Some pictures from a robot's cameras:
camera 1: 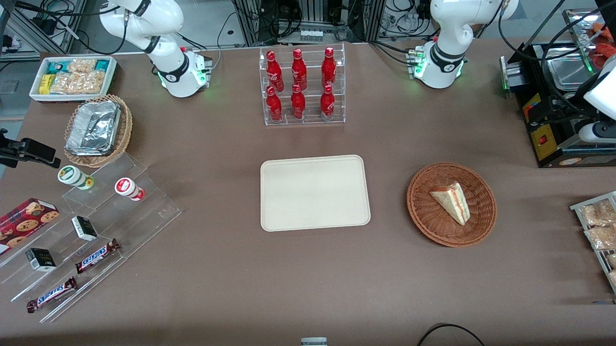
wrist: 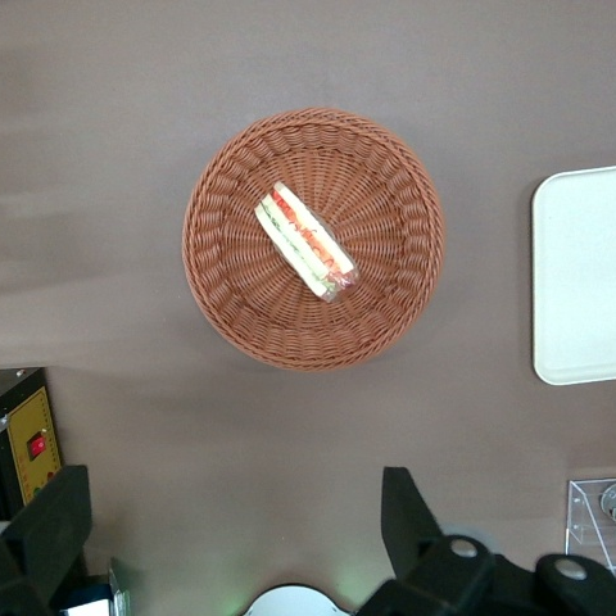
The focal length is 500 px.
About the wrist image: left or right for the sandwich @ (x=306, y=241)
right
